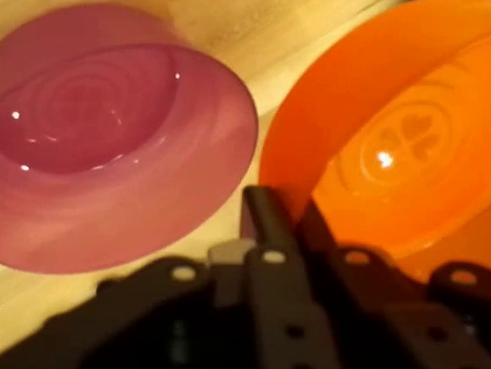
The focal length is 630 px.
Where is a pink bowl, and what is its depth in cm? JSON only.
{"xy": [110, 138], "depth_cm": 28.3}
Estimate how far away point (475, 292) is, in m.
0.114
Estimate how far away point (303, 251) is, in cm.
13.9
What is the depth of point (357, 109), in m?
0.141
